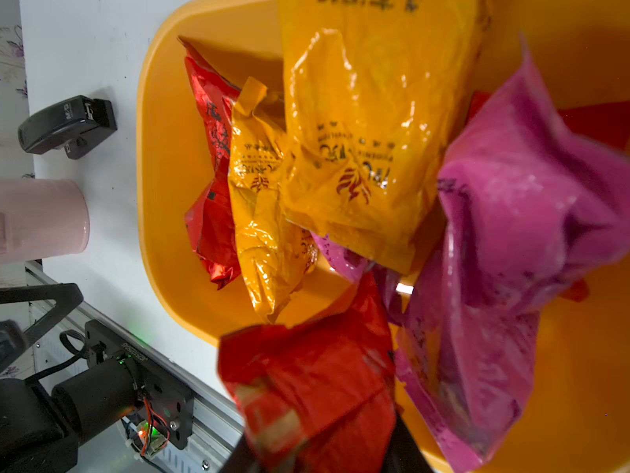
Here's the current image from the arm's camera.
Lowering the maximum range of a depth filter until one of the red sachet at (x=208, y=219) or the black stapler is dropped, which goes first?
the black stapler
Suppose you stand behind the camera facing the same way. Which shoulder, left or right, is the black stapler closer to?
left
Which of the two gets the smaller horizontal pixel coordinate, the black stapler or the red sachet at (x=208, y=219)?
the black stapler
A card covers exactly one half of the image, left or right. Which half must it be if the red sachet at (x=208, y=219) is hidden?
left
